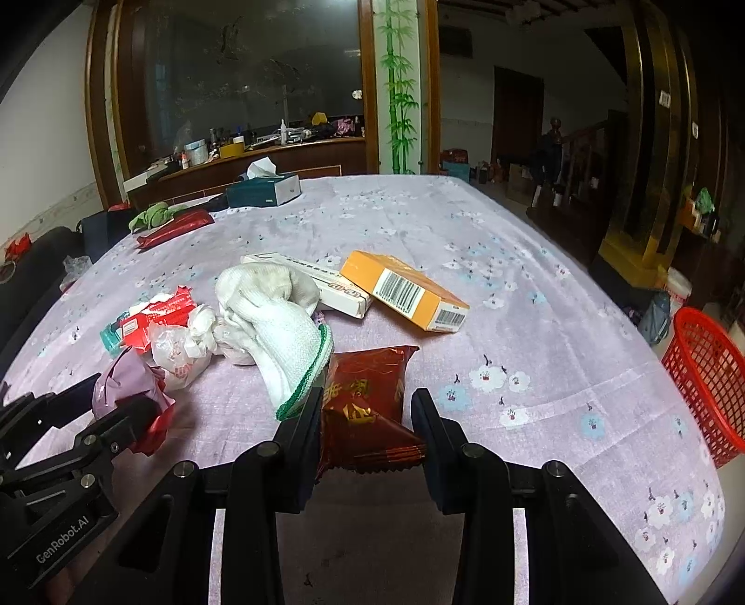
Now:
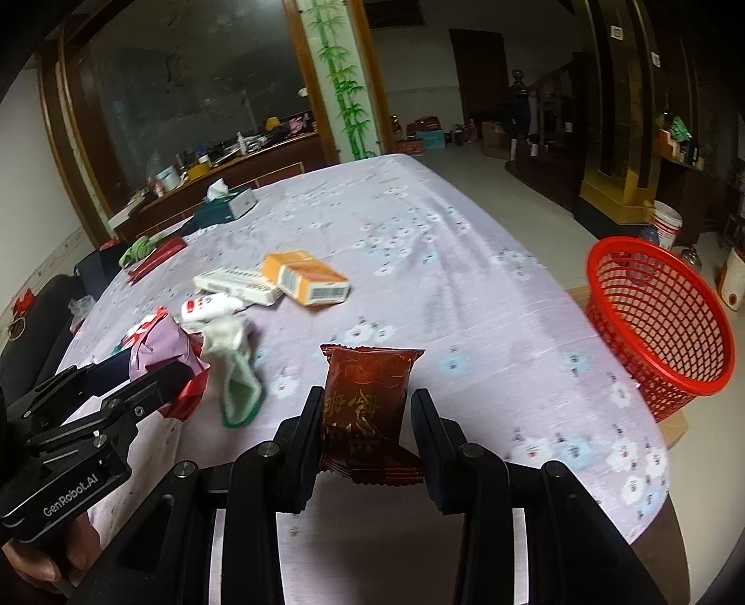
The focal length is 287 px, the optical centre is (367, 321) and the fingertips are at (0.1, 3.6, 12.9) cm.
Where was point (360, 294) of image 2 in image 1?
[474, 326]
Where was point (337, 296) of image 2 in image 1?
[455, 324]
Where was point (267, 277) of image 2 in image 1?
[352, 280]
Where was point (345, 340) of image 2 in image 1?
[471, 383]
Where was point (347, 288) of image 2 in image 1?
[464, 316]
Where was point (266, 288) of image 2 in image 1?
[356, 294]
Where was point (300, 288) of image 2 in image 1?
[420, 306]
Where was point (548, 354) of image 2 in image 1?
[661, 417]
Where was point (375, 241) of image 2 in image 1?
[470, 265]
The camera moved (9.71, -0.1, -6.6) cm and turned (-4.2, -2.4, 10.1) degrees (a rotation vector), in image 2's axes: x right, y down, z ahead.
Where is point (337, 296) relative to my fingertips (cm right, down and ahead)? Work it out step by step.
Match in image 1: (455, 324)
Lens distortion: small
With the camera's turn undone = (455, 324) rotated by (4.2, 2.4, -10.1) degrees = (466, 286)
Shift in x = 466 - 337 = 129 px
Pixels from centre = 466 - 367 = 99 px
Depth = (focal length * move right - pixels from centre * move ahead) / shift = (287 * 9.71 - 99 * (-6.6)) / 129 = (2786.77 - (-653.4)) / 129 = 3440.17 / 129 = 26.7 cm
Right of the camera = (x - centre x) * depth / focal length = (337 - 367) * 26.7 / 287 = -2.8 cm
Down from the camera = (y - centre y) * depth / focal length = (296 - 321) * 26.7 / 287 = -2.3 cm
Offset = (right, down, depth) - fingertips = (-2.8, -2.3, 26.7) - (0.1, 3.6, 12.9) = (-2.9, -5.9, 13.8) cm
Would closing now pinch that exact spot? no
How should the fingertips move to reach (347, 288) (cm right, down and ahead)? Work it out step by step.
Match in image 1: (464, 316)
Lens distortion: small
With the camera's turn undone = (464, 316) rotated by (4.2, 2.4, -10.1) degrees = (474, 276)
Shift in x = 474 - 347 = 127 px
Pixels from centre = 474 - 367 = 107 px
Depth = (focal length * move right - pixels from centre * move ahead) / shift = (287 * 9.71 - 107 * (-6.6)) / 127 = (2786.77 - (-706.2)) / 127 = 3492.97 / 127 = 27.5 cm
Right of the camera = (x - centre x) * depth / focal length = (347 - 367) * 27.5 / 287 = -1.9 cm
Down from the camera = (y - centre y) * depth / focal length = (288 - 321) * 27.5 / 287 = -3.2 cm
Offset = (right, down, depth) - fingertips = (-1.9, -3.2, 27.5) - (0.1, 3.6, 12.9) = (-2.0, -6.8, 14.6) cm
Would closing now pinch that exact spot? no
